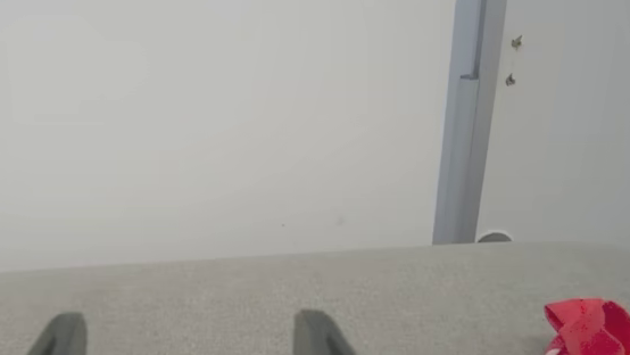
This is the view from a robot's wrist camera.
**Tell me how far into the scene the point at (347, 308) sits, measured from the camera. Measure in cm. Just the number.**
38.7

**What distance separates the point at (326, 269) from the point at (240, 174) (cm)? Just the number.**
23.4

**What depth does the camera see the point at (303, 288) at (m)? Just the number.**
0.414

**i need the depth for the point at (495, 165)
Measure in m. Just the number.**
0.778

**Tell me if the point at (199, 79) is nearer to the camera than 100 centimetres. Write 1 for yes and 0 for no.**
1

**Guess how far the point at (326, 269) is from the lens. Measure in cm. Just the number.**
44.3

